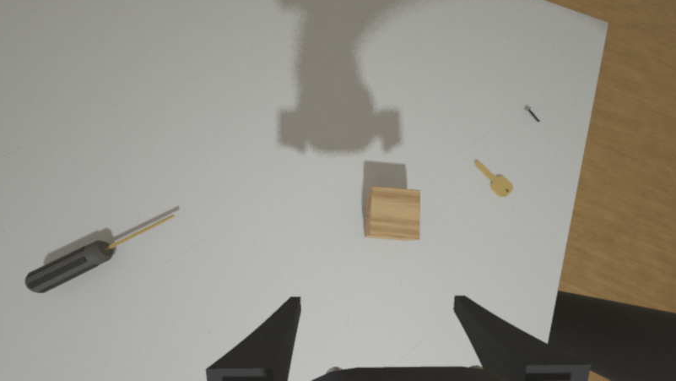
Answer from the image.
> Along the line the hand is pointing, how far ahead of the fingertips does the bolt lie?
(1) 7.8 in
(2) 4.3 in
1
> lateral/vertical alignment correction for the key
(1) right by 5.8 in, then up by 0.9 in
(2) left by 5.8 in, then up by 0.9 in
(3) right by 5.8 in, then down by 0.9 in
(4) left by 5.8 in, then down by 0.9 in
1
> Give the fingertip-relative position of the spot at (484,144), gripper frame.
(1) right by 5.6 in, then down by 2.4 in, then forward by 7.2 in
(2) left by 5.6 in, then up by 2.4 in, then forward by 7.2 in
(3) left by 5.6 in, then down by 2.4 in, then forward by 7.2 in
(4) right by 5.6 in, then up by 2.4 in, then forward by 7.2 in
4
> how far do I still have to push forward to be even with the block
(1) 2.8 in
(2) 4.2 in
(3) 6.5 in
2
